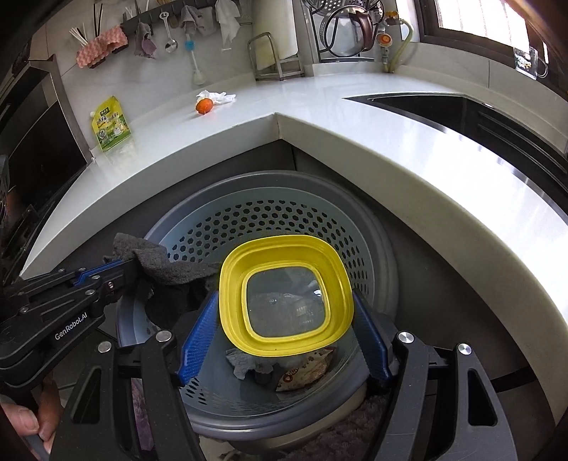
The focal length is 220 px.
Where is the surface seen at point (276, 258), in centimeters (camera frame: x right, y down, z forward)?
(-0.6, 1.1, 13.9)

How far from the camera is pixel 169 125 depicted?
36.2 centimetres

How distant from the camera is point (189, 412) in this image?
0.101 meters

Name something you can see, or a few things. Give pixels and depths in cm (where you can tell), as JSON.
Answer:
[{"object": "yellow-rimmed clear container lid", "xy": [286, 298]}, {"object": "rag", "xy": [167, 270], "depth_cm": 14.7}, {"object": "basket", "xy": [284, 220], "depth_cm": 28.7}, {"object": "sink", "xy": [461, 110]}]

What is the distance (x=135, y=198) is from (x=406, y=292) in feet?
0.981

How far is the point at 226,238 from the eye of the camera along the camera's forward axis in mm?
305

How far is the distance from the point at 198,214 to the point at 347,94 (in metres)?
0.272

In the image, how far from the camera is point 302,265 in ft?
0.457

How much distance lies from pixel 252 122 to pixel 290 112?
0.147ft

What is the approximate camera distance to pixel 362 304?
9.6 cm

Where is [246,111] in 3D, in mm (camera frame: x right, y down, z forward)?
(-54, -179, 259)

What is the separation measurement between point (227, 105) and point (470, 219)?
0.414 m

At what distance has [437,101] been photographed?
0.273 m

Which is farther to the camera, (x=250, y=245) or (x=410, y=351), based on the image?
(x=250, y=245)

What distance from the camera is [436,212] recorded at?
9.8cm

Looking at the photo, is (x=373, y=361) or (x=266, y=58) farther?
(x=266, y=58)

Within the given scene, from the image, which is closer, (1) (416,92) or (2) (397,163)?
(2) (397,163)

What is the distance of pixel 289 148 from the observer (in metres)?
0.272
